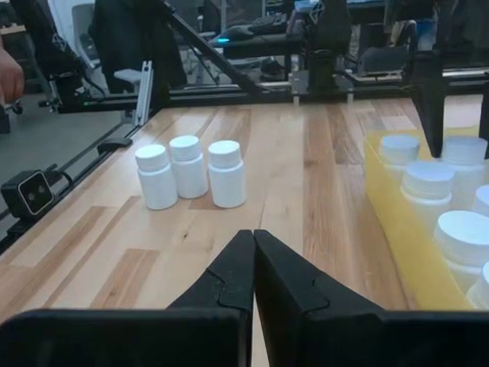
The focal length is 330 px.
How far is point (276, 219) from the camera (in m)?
0.358
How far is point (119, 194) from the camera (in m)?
0.444
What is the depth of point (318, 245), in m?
0.318
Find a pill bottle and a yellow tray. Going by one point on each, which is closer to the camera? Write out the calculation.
Pill bottle: pixel (155, 171), depth ≈ 37.5 cm
Yellow tray: pixel (416, 251), depth ≈ 23.7 cm
Depths: 23.7 < 37.5
Answer: yellow tray
